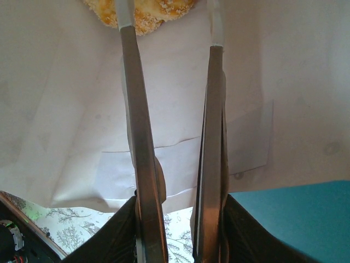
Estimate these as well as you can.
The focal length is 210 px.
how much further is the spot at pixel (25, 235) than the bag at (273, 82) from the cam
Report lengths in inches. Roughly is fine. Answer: 5
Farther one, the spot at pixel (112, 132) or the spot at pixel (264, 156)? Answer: spot at pixel (112, 132)
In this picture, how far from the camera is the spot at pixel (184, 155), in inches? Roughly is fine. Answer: 10
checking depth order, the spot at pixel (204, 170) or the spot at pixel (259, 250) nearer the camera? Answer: spot at pixel (259, 250)
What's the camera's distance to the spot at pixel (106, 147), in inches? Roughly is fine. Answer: 11
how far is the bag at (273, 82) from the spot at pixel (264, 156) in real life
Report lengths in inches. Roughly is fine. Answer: 3
